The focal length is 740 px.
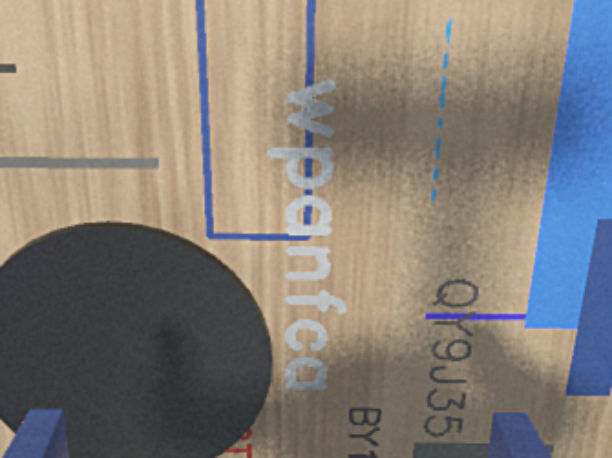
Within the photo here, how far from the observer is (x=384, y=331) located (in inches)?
8.81

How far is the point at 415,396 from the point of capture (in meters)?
0.235

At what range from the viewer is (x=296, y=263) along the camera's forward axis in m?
0.213

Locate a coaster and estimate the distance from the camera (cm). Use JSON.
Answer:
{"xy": [123, 347], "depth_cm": 22.1}

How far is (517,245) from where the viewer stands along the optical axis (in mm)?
211

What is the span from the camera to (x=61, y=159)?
0.649ft

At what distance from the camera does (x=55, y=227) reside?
0.207 m

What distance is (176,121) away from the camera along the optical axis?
0.193 meters
